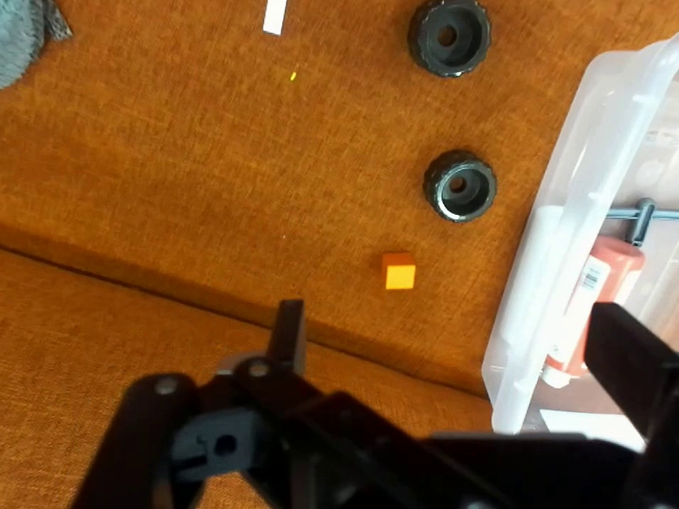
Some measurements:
What is the direct line distance between the red-and-white bottle at (x=614, y=261) and the surface at (x=453, y=192)?
Options: 32.9 cm | 16.0 cm
=> 16.0 cm
What is the direct line distance between the surface at (x=420, y=154) and the orange cube at (x=399, y=276)?
Options: 11.2 cm | 17.0 cm | 25.8 cm
=> 11.2 cm
What is the direct line distance between the surface at (x=8, y=353) and the surface at (x=250, y=462)?
Options: 102.4 cm | 69.0 cm | 46.5 cm | 31.3 cm
=> 31.3 cm
What is the direct line distance between the surface at (x=10, y=320) and the surface at (x=630, y=360)?
Options: 24.9 cm | 15.8 cm | 10.1 cm | 39.1 cm
=> 39.1 cm
closer one? the red-and-white bottle at (x=614, y=261) / the surface at (x=10, y=320)
Options: the red-and-white bottle at (x=614, y=261) | the surface at (x=10, y=320)
=> the surface at (x=10, y=320)
Quick one: depth of the orange cube at (x=399, y=276)?
Options: 82.8 cm | 15.9 cm | 47.8 cm | 27.6 cm
=> 47.8 cm
